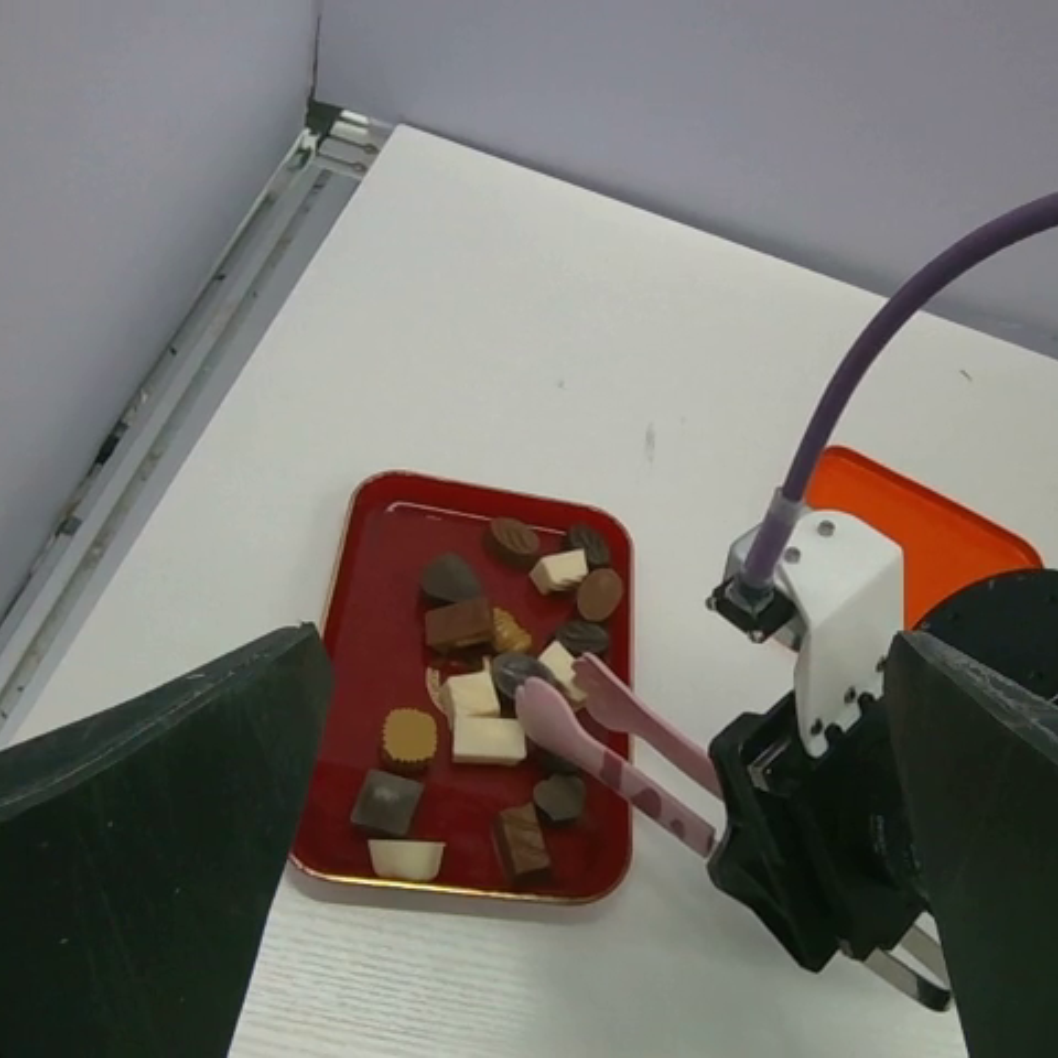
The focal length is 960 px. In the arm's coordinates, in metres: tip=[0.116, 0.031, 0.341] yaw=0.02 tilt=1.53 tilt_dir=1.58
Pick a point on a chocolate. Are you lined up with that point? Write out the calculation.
Chocolate: at (602, 589)
Spot straight below the gripper: (414, 1029)
Offset right in the image ~ 0.071 m
Offset up in the image ~ 0.234 m
Image right, in the arm's axes = (cos(yaw), sin(yaw)) = (cos(0.02), sin(0.02)) = (1.000, 0.020)
Image up, in the arm's axes = (-sin(yaw), cos(yaw)) = (-0.020, 1.000)
Move = offset right * image right + offset up * image up = 0.071 * (1.000, 0.020) + 0.234 * (-0.020, 1.000) = (0.066, 0.235) m
New position = tip + move = (0.116, 0.031) + (0.066, 0.235) = (0.182, 0.266) m
Distance to move = sqrt(0.066**2 + 0.235**2) = 0.244 m
Lined up (within 0.02 m)? 0.244 >= 0.02, so no
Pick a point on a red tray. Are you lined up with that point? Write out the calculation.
Red tray: at (422, 516)
Spot straight below the gripper: (414, 1029)
Offset right in the image ~ -0.038 m
Offset up in the image ~ 0.273 m
Image right, in the arm's axes = (cos(yaw), sin(yaw)) = (cos(0.02), sin(0.02)) = (1.000, 0.020)
Image up, in the arm's axes = (-sin(yaw), cos(yaw)) = (-0.020, 1.000)
Move = offset right * image right + offset up * image up = -0.038 * (1.000, 0.020) + 0.273 * (-0.020, 1.000) = (-0.043, 0.272) m
New position = tip + move = (0.116, 0.031) + (-0.043, 0.272) = (0.073, 0.303) m
Distance to move = sqrt((-0.043)**2 + 0.272**2) = 0.275 m
Lined up (within 0.02 m)? 0.275 >= 0.02, so no
